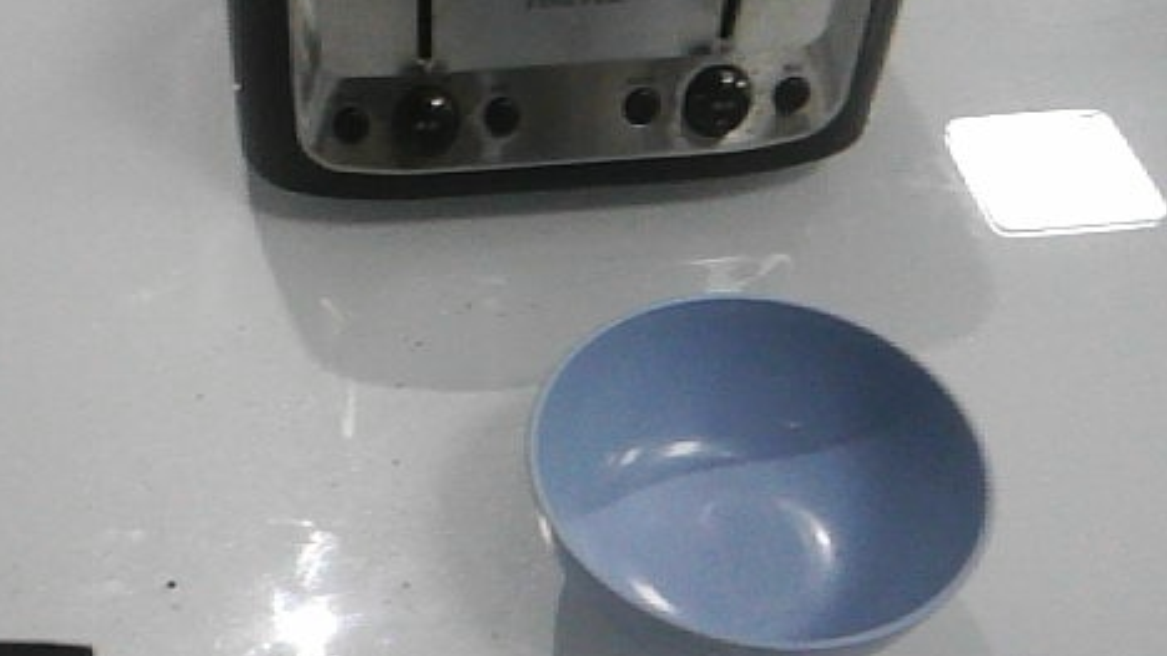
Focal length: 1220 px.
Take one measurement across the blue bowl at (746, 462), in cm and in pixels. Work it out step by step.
Real size ≈ 13.3 cm
Edges: (559, 370), (962, 578)
Size in the image = √((962 − 559)² + (578 − 370)²) = 454 px
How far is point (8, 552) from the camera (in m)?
0.419
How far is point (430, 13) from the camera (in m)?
0.454
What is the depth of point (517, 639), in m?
0.393
